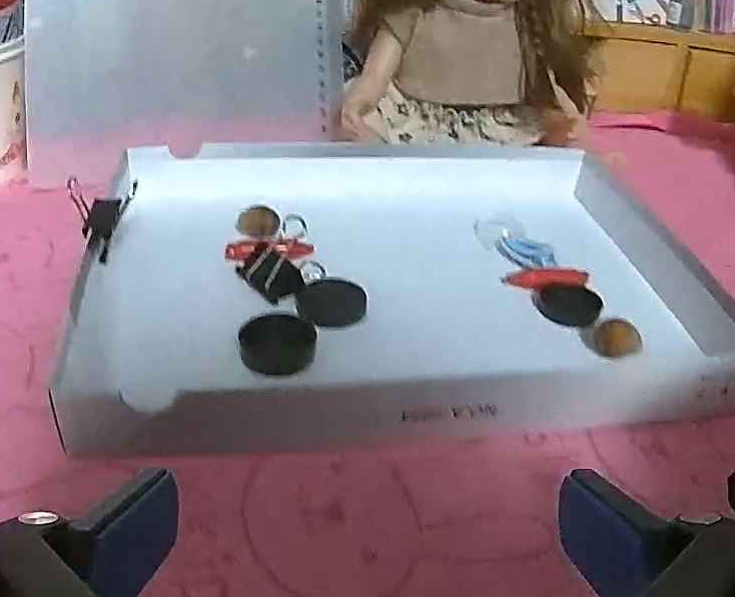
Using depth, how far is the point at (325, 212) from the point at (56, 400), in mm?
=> ~226 millimetres
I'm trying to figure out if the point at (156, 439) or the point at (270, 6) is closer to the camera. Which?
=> the point at (156, 439)
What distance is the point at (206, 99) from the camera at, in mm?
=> ~491 millimetres
